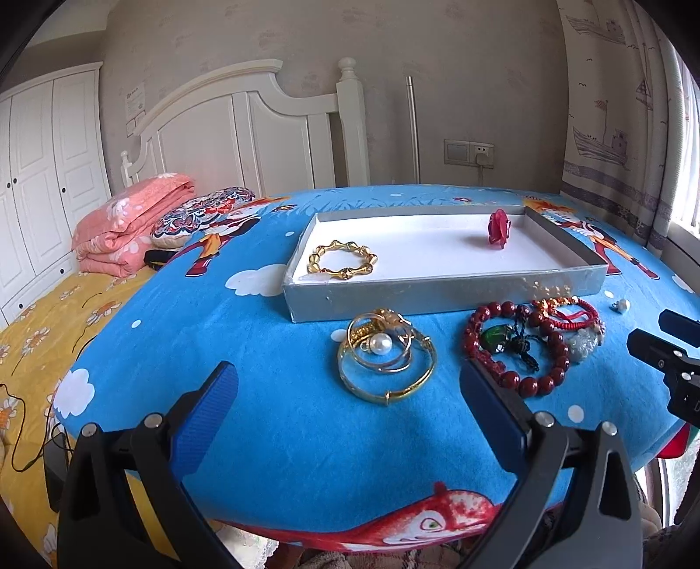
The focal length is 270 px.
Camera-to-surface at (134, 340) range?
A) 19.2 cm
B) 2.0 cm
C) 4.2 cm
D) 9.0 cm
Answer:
A
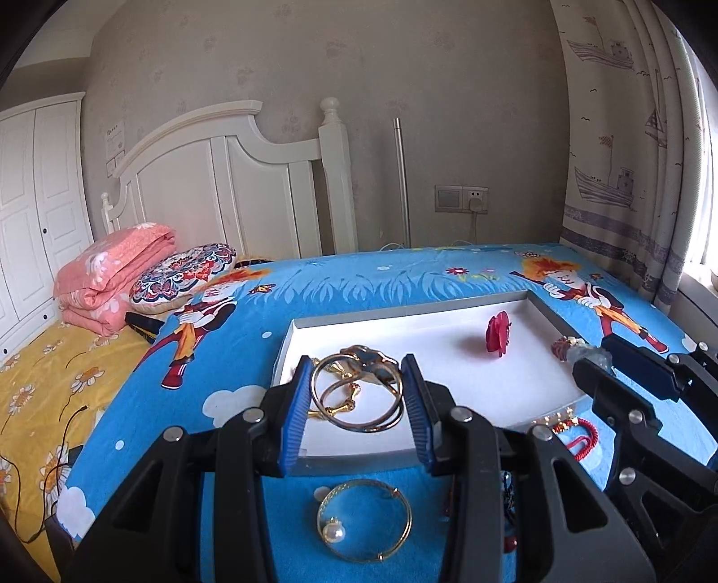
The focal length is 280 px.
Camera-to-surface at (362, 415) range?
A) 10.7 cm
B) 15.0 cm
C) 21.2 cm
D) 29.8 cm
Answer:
C
